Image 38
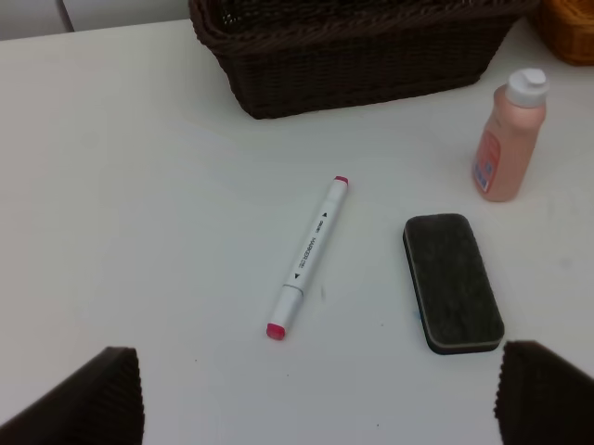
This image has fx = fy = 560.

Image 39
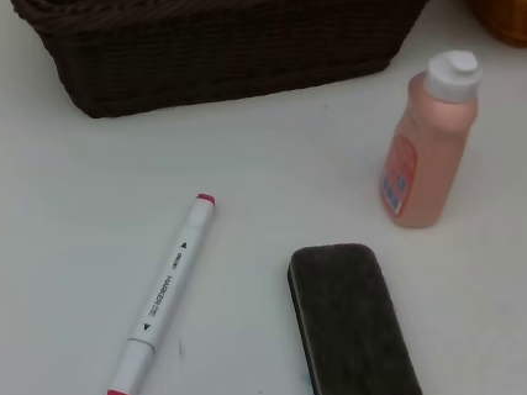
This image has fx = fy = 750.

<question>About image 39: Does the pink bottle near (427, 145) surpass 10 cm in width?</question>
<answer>no</answer>
